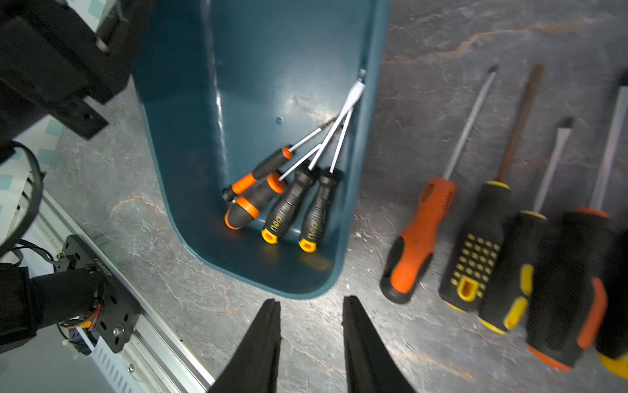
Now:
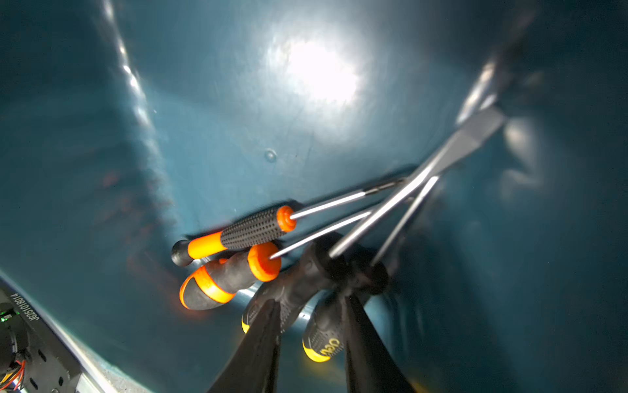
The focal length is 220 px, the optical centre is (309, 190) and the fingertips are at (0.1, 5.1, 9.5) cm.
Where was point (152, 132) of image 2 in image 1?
[220, 117]
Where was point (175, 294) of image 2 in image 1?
[222, 221]
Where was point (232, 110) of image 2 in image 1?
[263, 98]
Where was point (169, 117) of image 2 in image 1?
[231, 108]
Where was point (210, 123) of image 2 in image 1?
[251, 107]
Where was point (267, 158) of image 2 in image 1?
[277, 122]
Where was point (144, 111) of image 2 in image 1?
[220, 106]
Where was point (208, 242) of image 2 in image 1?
[244, 179]
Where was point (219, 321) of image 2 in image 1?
[247, 237]
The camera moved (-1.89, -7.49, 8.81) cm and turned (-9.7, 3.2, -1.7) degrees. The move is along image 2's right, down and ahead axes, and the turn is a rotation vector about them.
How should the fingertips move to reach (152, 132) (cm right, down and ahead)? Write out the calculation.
In image 1: (220, 117)
Lens distortion: small, but non-square pixels can throw off triangulation
Depth by eye ≈ 9.8 cm
Right of the camera ≈ -7.0 cm
Down from the camera ≈ -2.4 cm
From the fingertips = (right, down, depth) − fingertips = (-7.0, -2.4, 9.8) − (0.1, 5.1, 9.5) = (-7.1, -7.5, 0.3) cm
Between the fingers? no
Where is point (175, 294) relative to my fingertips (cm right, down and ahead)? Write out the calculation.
In image 1: (222, 221)
Lens distortion: small
With the camera's turn undone = (222, 221) rotated by (9.7, -3.2, 1.7) degrees = (208, 181)
Disparity in y = 181 − 294 = -113 px
Pixels from centre = 181 − 190 = -9 px
Depth = (focal length × move down − pixels from centre × move ahead) ÷ disparity = (220 × (-7.49) − (-9) × 8.81) ÷ (-113) = (-1647.8 − (-79.29)) ÷ (-113) = -1568.51 ÷ (-113) = 13.9 cm
Right of the camera ≈ -8.5 cm
Down from the camera ≈ 6.2 cm
From the fingertips = (right, down, depth) − fingertips = (-8.5, 6.2, 13.9) − (0.1, 5.1, 9.5) = (-8.6, 1.1, 4.4) cm
Between the fingers? no
